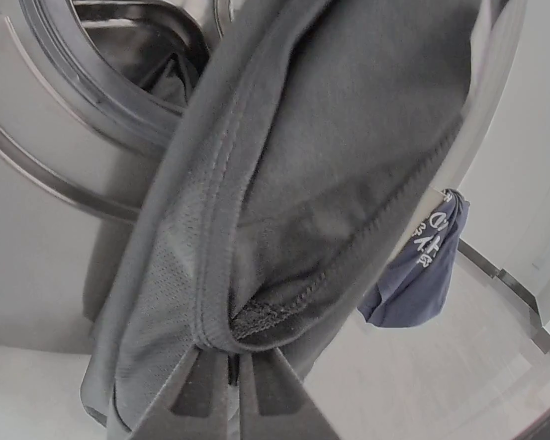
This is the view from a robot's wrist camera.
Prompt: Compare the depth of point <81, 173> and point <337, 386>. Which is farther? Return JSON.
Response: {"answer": "point <337, 386>"}

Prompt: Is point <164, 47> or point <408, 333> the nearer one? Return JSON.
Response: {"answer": "point <164, 47>"}

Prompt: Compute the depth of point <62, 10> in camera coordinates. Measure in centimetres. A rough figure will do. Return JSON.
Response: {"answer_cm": 8}

